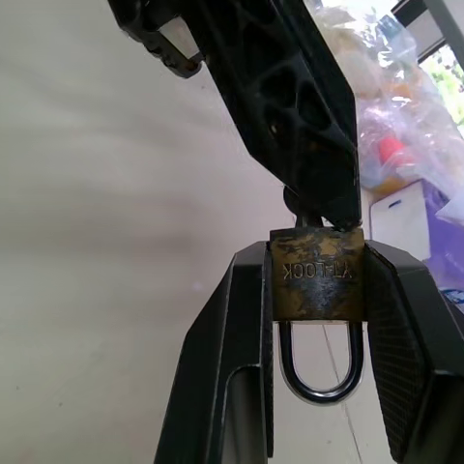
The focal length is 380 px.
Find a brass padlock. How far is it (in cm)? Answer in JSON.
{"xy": [317, 261], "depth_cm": 9.2}
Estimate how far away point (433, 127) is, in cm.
41.9
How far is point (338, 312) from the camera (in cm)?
8.8
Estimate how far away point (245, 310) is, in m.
0.07
